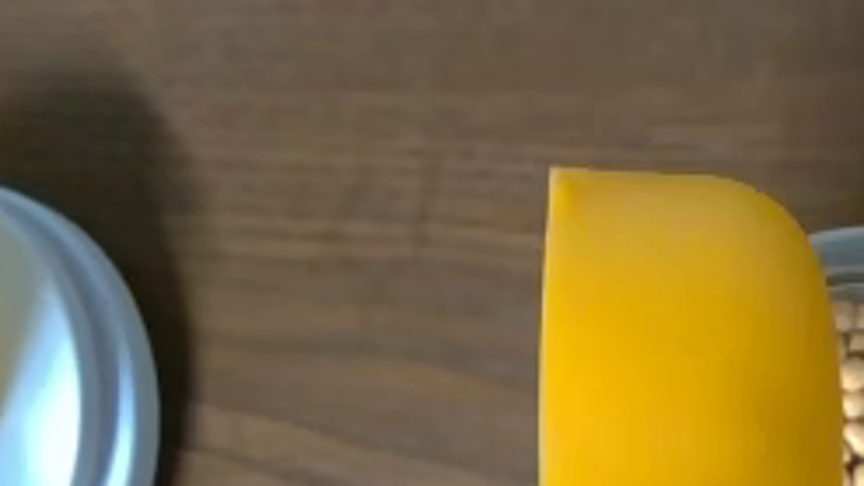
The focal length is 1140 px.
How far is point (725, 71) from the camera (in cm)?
29.1
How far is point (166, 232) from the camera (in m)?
0.34
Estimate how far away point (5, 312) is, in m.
0.30
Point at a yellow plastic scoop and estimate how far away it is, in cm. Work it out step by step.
Pixel: (690, 403)
Endpoints: (543, 445), (837, 445)
Apparent span = 837 - 543 = 294 px
True span ≈ 3.0 cm
Depth = focal length × true span / apparent span = 1140 × 3.0 / 294 = 11.6 cm
